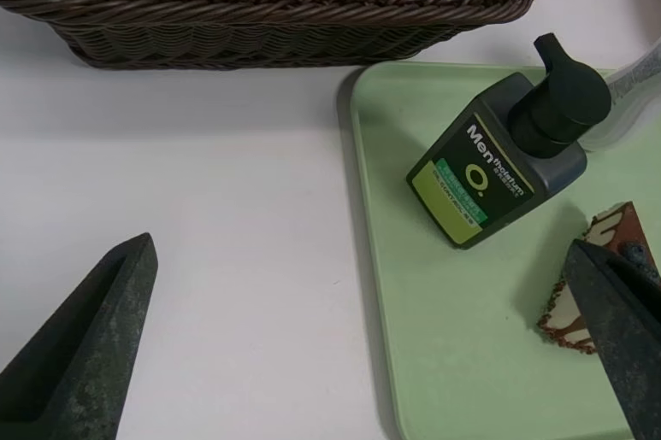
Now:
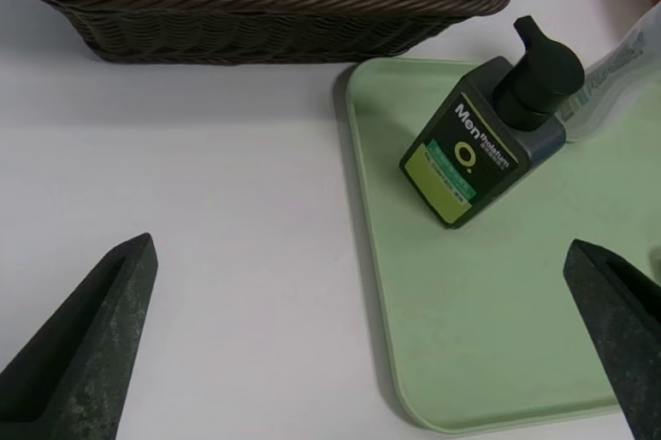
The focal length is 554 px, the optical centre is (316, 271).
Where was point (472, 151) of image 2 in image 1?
[484, 175]
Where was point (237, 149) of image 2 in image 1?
[233, 162]
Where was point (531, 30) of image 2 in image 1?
[553, 50]
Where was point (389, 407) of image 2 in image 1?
[388, 439]
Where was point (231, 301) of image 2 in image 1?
[224, 328]
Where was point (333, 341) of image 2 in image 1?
[332, 371]
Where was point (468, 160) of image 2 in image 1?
[479, 183]
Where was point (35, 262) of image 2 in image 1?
[19, 288]
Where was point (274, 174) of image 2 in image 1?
[272, 190]
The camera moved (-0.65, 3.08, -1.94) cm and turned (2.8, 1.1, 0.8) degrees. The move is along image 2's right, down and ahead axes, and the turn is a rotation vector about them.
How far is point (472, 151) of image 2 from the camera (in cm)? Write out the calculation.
Match in image 1: (484, 175)
Lens distortion: small
Corrected for the turn = (484, 175) rotated by (-2.8, -1.1, -0.8) degrees = (470, 201)
Shift in y = 201 − 151 = 50 px
Pixels from centre = 201 − 271 = -70 px
Depth = (focal length × move down − pixels from centre × move ahead) ÷ shift = (554 × 3.08 − (-70) × (-1.94)) ÷ 50 = (1706.32 − 135.8) ÷ 50 = 1570.52 ÷ 50 = 31.4 cm
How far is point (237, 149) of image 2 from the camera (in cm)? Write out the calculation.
Match in image 1: (233, 162)
Lens distortion: small
Corrected for the turn = (233, 162) rotated by (-2.8, -1.1, -0.8) degrees = (222, 191)
Shift in y = 191 − 149 = 42 px
Pixels from centre = 191 − 271 = -80 px
Depth = (focal length × move down − pixels from centre × move ahead) ÷ shift = (554 × 3.08 − (-80) × (-1.94)) ÷ 42 = (1706.32 − 155.2) ÷ 42 = 1551.12 ÷ 42 = 36.9 cm
